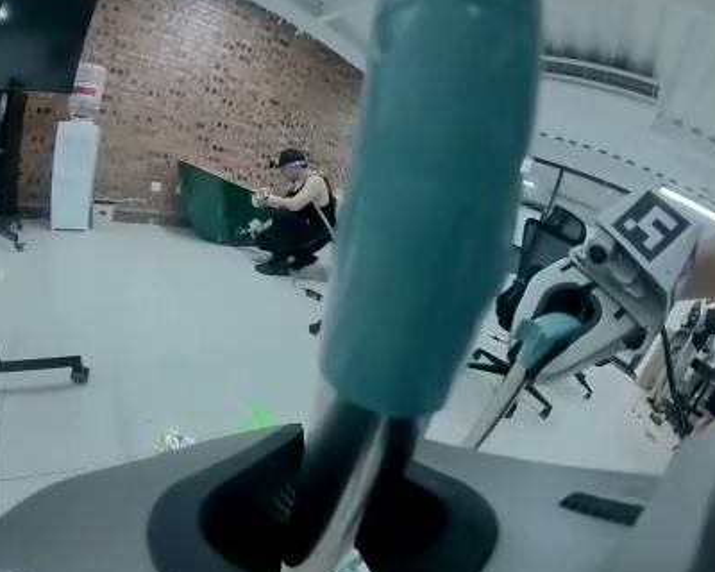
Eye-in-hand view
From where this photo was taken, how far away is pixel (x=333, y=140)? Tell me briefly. Depth: 3.26 m.
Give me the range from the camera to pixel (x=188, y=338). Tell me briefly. 1.00 m.
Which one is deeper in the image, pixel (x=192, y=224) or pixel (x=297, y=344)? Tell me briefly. Pixel (x=192, y=224) is deeper.
